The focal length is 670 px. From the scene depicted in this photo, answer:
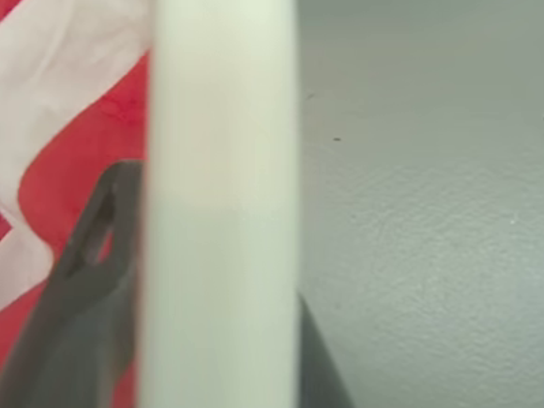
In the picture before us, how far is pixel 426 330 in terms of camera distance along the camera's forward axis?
0.191 metres

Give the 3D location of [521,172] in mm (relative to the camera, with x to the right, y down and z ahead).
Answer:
(69, -9, 196)

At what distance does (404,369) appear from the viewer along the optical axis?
190mm

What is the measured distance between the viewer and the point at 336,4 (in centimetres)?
20.3

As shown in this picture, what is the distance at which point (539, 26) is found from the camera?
0.201 metres

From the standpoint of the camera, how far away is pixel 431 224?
0.639 ft

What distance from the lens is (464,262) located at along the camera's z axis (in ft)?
0.633

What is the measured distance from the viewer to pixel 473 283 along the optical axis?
192mm

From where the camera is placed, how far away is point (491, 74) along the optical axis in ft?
0.656

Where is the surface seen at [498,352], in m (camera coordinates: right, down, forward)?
(0.060, 0.040, 0.189)

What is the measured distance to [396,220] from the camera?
0.195 m
